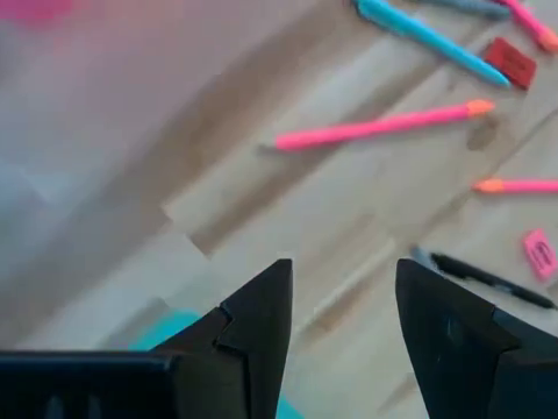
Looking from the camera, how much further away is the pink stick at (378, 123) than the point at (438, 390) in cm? 19.1 centimeters
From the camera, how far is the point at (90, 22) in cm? 23.1 centimeters
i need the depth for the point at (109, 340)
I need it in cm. 26.0 centimeters
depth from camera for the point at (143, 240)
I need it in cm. 25.4 centimeters
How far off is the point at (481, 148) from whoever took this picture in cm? 28.7 centimeters
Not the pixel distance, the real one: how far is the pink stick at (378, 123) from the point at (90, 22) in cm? 19.1 centimeters
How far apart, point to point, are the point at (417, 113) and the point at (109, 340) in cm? 26.8 centimeters
